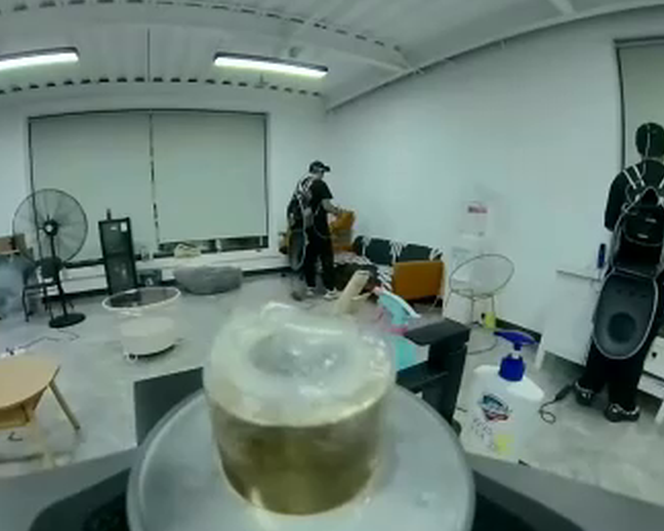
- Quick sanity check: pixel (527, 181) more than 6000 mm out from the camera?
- no
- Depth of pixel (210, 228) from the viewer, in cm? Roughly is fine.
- 469 cm
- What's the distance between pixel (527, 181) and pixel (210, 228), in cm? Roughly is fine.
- 425 cm
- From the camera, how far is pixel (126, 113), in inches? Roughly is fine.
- 149 in
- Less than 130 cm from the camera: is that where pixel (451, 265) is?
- no
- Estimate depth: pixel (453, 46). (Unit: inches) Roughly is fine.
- 113 in
